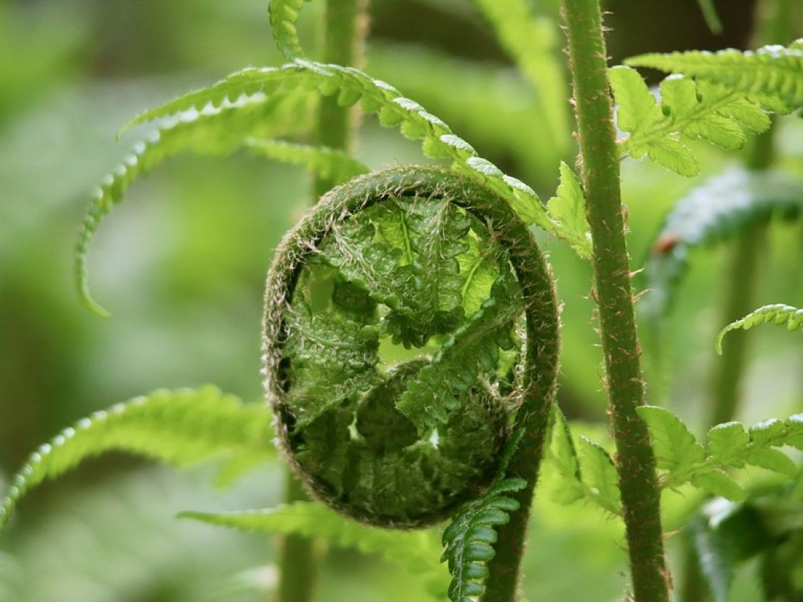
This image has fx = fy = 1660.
### Between the fern leaflet seen at (154, 437) and the fern spiral, which is nearer the lens? Answer in a sentence.
In the depth comparison of the fern spiral and the fern leaflet seen at (154, 437), the closer one is the fern spiral.

### Would you mind estimating how wide the fern leaflet seen at (154, 437) is? Answer in a sentence.
A grasp on the fern leaflet seen at (154, 437) requires a jaw opening of about 0.9 cm.

### The fern spiral width? Answer in a sentence.
Side to side, the width of the fern spiral is about 3.2 cm.

